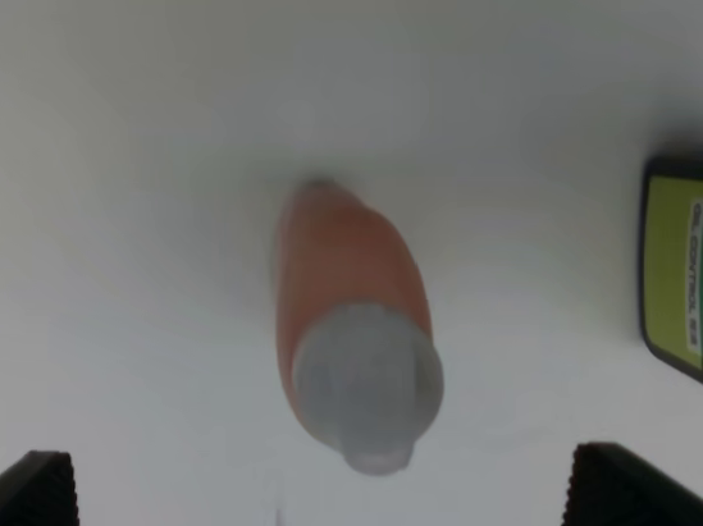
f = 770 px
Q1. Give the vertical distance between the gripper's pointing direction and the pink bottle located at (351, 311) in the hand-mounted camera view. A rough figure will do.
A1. up by 2 centimeters

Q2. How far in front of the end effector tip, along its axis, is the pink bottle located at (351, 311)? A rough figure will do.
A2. 2 centimeters

